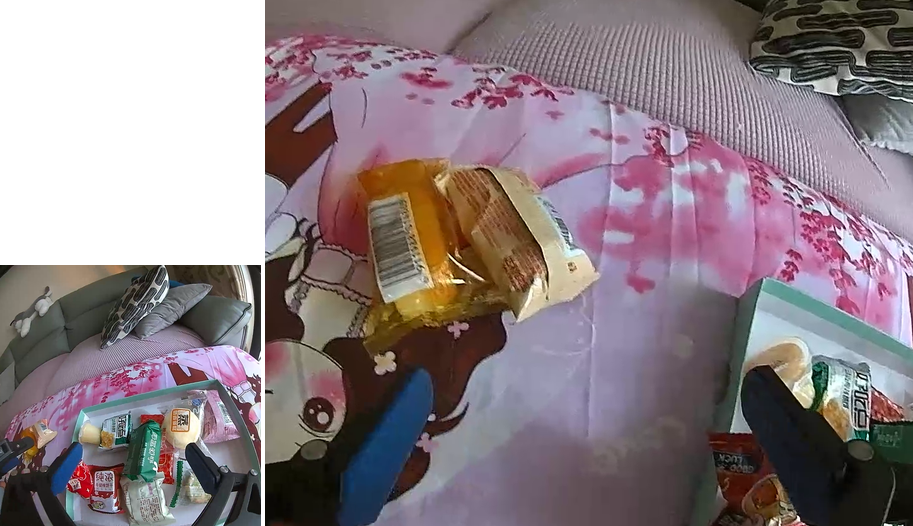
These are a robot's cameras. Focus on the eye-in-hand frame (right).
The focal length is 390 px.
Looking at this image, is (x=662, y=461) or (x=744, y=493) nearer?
(x=744, y=493)

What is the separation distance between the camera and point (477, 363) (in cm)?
18.5

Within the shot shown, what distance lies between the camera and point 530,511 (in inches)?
6.06

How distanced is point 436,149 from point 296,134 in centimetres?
11.6

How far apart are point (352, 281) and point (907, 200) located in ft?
1.936

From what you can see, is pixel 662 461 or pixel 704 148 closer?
pixel 662 461

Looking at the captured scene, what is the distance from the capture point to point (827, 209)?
31.2 centimetres

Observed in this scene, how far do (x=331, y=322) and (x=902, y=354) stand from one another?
15.51 inches

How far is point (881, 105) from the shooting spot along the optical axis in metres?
0.366

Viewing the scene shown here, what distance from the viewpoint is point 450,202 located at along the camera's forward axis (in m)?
0.188

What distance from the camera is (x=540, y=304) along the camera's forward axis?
0.182 meters

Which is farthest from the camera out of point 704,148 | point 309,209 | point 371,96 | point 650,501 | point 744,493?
point 704,148

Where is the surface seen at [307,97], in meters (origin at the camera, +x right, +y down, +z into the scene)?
(-0.234, -0.137, 0.237)

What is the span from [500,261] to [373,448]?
120 mm

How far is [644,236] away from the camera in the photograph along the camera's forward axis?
0.809 ft

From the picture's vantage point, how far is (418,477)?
15.0 cm

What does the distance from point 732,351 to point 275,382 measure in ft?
0.861

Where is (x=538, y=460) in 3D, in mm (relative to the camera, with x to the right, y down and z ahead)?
(-24, 95, 168)

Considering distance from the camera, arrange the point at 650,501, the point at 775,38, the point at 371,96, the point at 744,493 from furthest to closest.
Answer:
the point at 775,38 → the point at 371,96 → the point at 650,501 → the point at 744,493

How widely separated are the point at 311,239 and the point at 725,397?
258 mm

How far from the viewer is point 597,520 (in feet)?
0.517

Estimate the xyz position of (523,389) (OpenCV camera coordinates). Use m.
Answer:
(-0.032, 0.064, 0.184)

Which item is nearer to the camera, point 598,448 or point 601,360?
point 598,448
